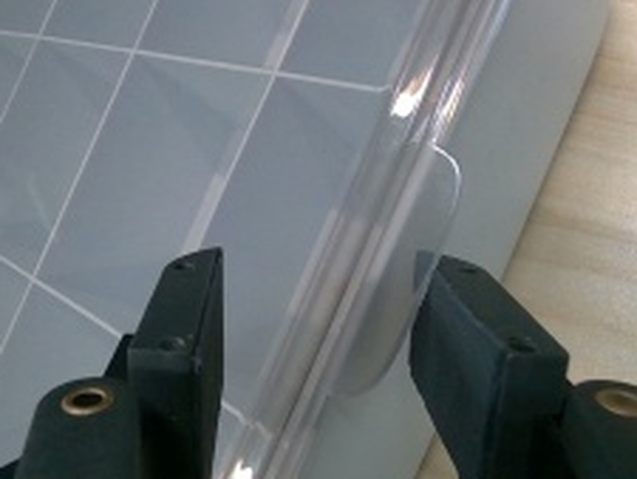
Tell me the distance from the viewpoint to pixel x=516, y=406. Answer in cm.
7

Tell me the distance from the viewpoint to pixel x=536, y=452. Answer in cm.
8

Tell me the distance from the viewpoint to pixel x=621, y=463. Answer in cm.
6

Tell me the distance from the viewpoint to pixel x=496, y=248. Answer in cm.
16

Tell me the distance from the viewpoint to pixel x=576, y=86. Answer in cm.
17

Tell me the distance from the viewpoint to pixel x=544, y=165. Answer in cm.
17

